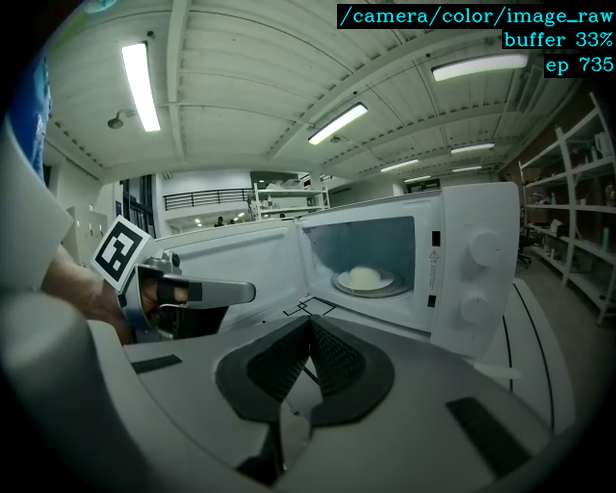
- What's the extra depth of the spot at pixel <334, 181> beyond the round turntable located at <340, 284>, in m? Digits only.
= 4.516
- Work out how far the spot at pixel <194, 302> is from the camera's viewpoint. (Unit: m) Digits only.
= 0.114
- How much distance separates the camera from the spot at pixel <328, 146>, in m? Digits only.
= 3.231
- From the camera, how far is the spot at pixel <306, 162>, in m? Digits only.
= 3.922
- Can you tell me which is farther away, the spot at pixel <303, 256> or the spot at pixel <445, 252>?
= spot at pixel <303, 256>
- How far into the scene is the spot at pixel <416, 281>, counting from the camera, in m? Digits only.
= 0.208
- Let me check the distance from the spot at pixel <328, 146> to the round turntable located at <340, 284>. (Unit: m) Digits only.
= 3.858
